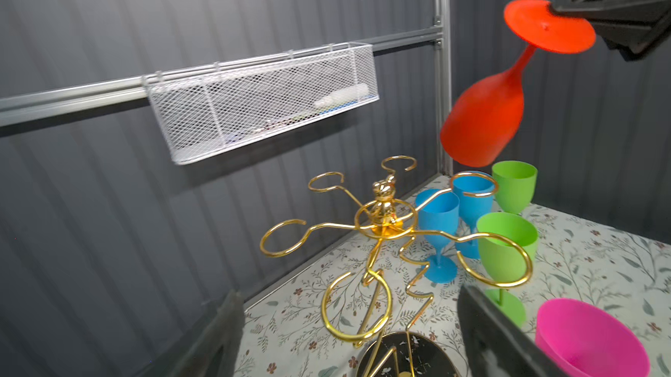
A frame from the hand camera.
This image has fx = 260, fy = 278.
Prompt: Fingertips to the pink bowl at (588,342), what's the distance?
a: 14.3 in b: 7.6 in c: 4.1 in d: 26.7 in
Response: a: 14.3 in

